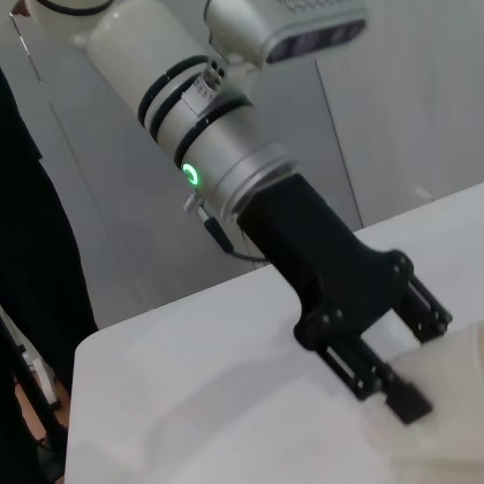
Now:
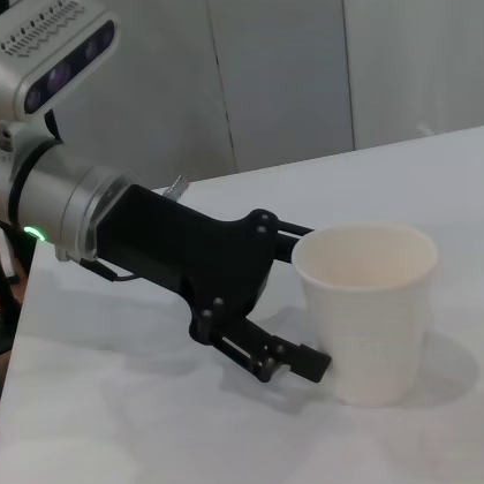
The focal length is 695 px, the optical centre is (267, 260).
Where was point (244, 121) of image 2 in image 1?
hidden
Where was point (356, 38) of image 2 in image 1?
[344, 124]
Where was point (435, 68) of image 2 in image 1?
[420, 140]
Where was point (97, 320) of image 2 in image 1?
[137, 433]
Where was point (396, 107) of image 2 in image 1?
[393, 180]
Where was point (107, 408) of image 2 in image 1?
out of view
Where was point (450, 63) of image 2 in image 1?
[433, 134]
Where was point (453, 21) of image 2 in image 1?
[428, 96]
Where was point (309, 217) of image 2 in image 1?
hidden
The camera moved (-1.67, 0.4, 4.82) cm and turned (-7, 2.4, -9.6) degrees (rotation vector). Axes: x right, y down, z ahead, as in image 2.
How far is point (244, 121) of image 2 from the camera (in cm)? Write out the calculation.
Match in image 1: hidden, so can't triangulate
Depth by eye: about 174.5 cm
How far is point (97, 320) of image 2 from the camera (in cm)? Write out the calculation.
Match in image 1: (137, 433)
Lens distortion: small
Without the rotation = (137, 433) rotated by (7, -2.4, 9.6) degrees = (90, 321)
Disparity in x = 90 - 97 = -7 px, too small to triangulate
Depth by eye: about 49.6 cm
